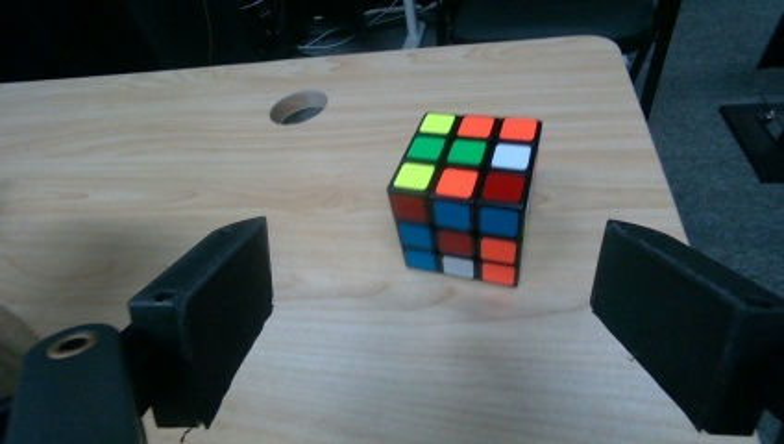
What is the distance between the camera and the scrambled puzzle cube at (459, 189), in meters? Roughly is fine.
0.16

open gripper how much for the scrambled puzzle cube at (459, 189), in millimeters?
54

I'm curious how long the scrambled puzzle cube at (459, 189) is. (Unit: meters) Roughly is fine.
0.08

